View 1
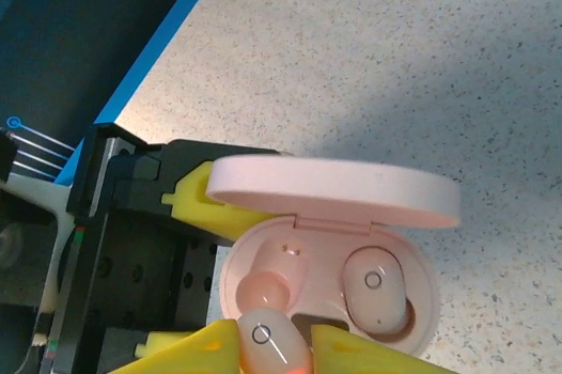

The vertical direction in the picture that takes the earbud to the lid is up.
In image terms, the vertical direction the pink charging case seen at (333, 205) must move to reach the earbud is down.
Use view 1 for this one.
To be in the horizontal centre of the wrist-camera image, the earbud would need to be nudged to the left.
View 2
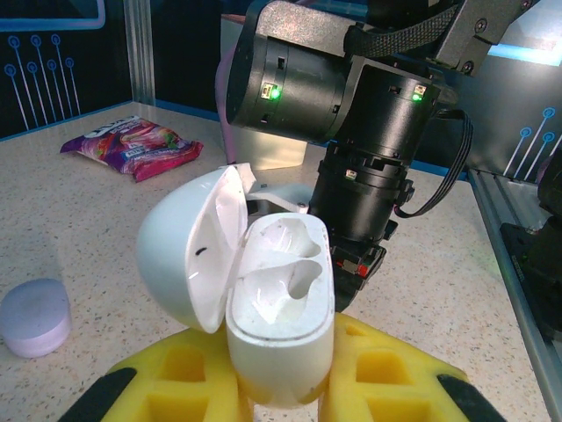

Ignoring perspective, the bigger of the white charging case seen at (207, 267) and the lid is the white charging case.
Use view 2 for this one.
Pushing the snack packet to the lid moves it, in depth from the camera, closer
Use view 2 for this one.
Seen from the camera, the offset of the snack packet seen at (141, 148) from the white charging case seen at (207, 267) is 178 mm left, 96 mm up and 405 mm forward.
